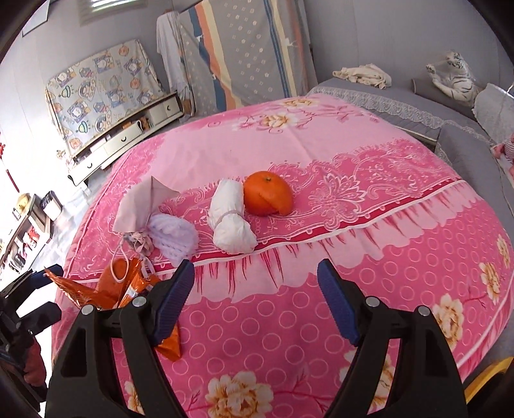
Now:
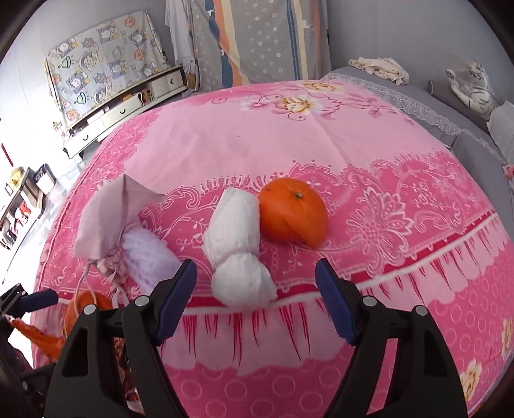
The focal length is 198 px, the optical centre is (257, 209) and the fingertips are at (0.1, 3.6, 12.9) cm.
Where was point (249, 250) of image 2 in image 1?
[236, 212]
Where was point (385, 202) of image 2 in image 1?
[342, 182]
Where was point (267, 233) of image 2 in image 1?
[251, 209]
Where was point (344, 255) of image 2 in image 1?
[307, 218]
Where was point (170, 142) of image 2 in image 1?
[177, 159]
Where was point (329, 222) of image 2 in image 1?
[295, 198]
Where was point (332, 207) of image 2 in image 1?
[298, 189]
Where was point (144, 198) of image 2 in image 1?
[165, 194]
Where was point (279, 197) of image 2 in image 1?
[255, 182]
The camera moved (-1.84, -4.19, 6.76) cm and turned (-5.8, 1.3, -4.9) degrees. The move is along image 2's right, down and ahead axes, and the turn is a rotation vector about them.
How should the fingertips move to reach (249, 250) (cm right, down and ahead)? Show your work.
Match in image 1: (236, 212)
Lens distortion: small
Without the rotation = (236, 212) rotated by (5.8, -1.3, 4.9) degrees = (232, 190)
Parallax in y = 190 - 250 = -60 px
Pixels from centre = 190 - 209 = -19 px
Depth = (focal length * move down - pixels from centre * move ahead) / parallax = (198 * (-4.19) - (-19) * 6.76) / (-60) = (-829.62 - (-128.44)) / (-60) = -701.18 / (-60) = 11.7 cm
Right of the camera = (x - centre x) * depth / focal length = (249 - 257) * 11.7 / 198 = -0.5 cm
Down from the camera = (y - centre y) * depth / focal length = (250 - 209) * 11.7 / 198 = 2.4 cm
Offset = (right, down, depth) - fingertips = (-0.5, 2.4, 11.7) - (0.1, 3.6, 12.9) = (-0.6, -1.2, -1.2) cm
Is that point where the fingertips would close? maybe
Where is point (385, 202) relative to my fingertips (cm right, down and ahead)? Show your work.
Match in image 1: (342, 182)
Lens distortion: too large to triangulate
Depth by eye: about 16.2 cm
Right of the camera: about 12.4 cm
Down from the camera: about -0.7 cm
Offset = (right, down, depth) - fingertips = (12.4, -0.7, 16.2) - (0.1, 3.6, 12.9) = (12.3, -4.3, 3.3) cm
Is that point where the fingertips would close? no
